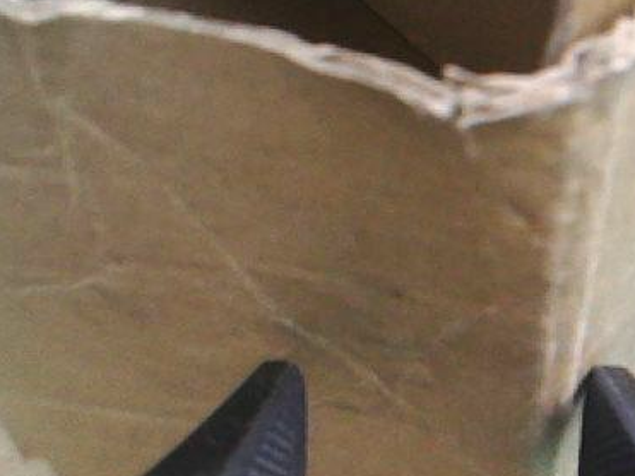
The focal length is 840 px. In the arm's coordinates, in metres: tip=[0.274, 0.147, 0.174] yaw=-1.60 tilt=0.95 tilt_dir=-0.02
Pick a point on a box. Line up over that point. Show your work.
Box: at (151, 199)
Going straight down, the gripper lands at: (442, 424)
Error right in the picture ≈ -0.034 m
Error up in the picture ≈ 0.015 m
Picture right, in the arm's axes = (cos(yaw), sin(yaw)) = (cos(-1.60), sin(-1.60)) = (-0.029, -1.000)
Picture up, in the arm's axes = (-sin(yaw), cos(yaw)) = (1.000, -0.029)
Move = error right * picture right + error up * picture up = -0.034 * (-0.029, -1.000) + 0.015 * (1.000, -0.029) = (0.016, 0.034) m
New position = tip + move = (0.274, 0.147) + (0.016, 0.034) = (0.290, 0.181) m
Length of the move = sqrt(0.016^2 + 0.034^2) = 0.038 m
Lined up already (within 0.02 m)? 0.038 >= 0.02, so no
